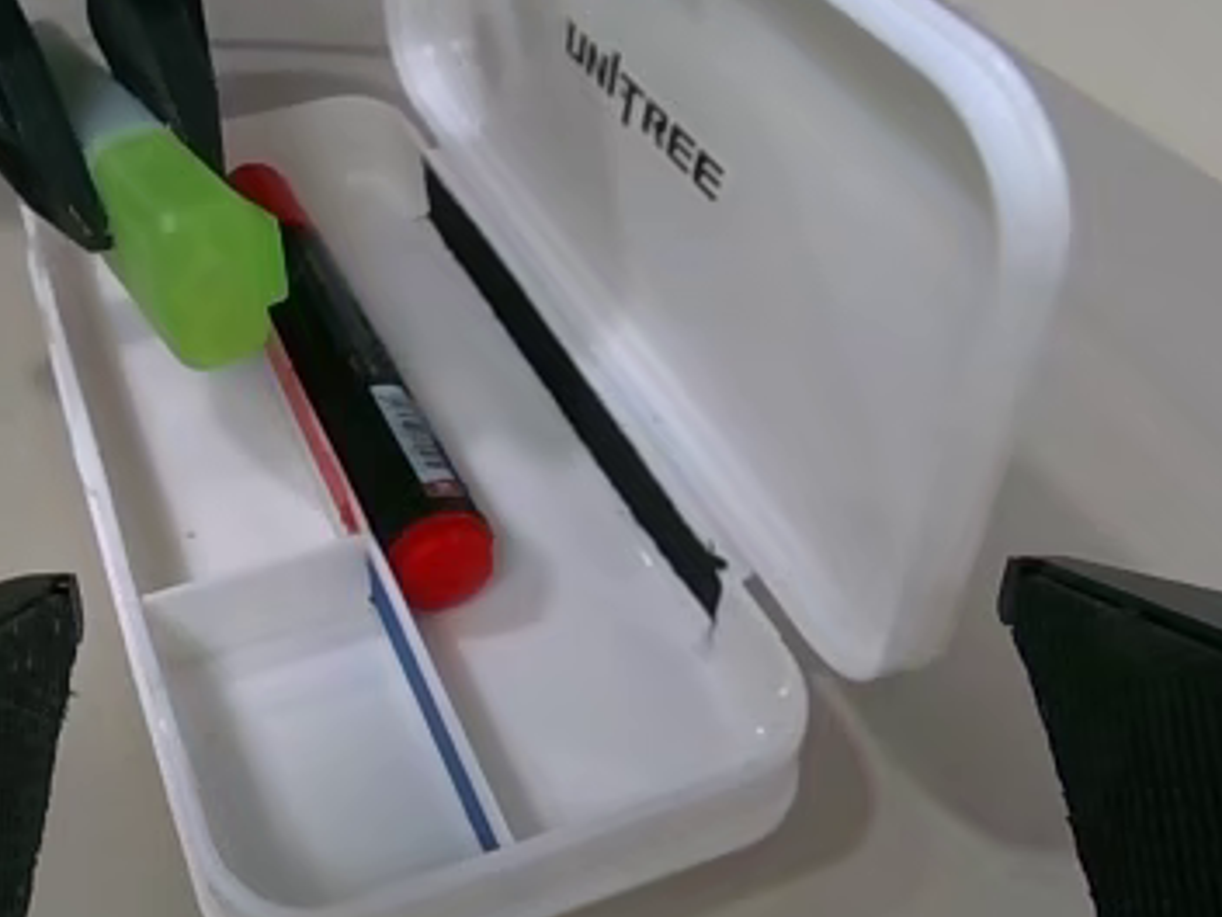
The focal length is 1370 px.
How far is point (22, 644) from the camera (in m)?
0.090
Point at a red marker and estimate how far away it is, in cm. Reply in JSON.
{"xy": [439, 543], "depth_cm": 20.5}
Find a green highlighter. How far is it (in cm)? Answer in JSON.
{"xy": [199, 265], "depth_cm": 21.2}
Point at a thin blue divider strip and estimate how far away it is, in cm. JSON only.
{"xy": [414, 675], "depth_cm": 20.1}
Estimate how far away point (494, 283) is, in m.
0.266
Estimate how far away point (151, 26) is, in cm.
23.4
